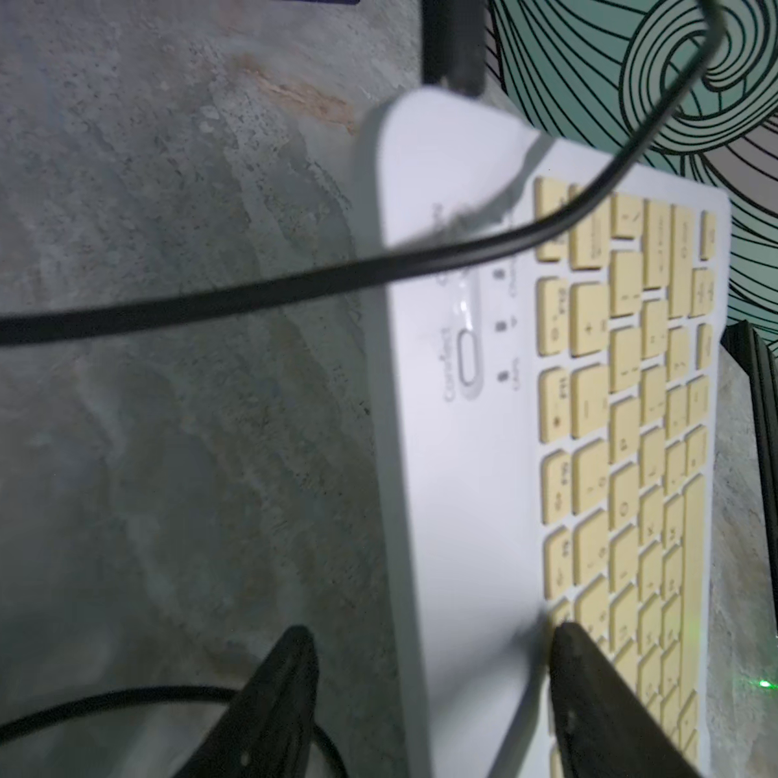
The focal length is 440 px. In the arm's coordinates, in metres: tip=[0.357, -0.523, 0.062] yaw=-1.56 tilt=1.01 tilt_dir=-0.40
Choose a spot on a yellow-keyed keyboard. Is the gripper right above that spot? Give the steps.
Yellow-keyed keyboard: at (489, 471)
Spot straight below the gripper: (429, 643)
Error right in the picture ≈ -0.012 m (measured in the arm's xy plane; from this camera angle, the point appears right of the landing spot)
Error up in the picture ≈ 0.026 m
Picture right, in the arm's axes = (cos(yaw), sin(yaw)) = (cos(-1.56), sin(-1.56)) = (0.011, -1.000)
Picture up, in the arm's axes = (-sin(yaw), cos(yaw)) = (1.000, 0.011)
Move = error right × picture right + error up × picture up = -0.012 × (0.011, -1.000) + 0.026 × (1.000, 0.011) = (0.026, 0.012) m
Target = tip + move = (0.357, -0.523) + (0.026, 0.012) = (0.383, -0.511) m
Distance to move = √(0.026² + 0.012²) = 0.029 m
Lined up (within 0.02 m)? 0.029 ≥ 0.02, so no
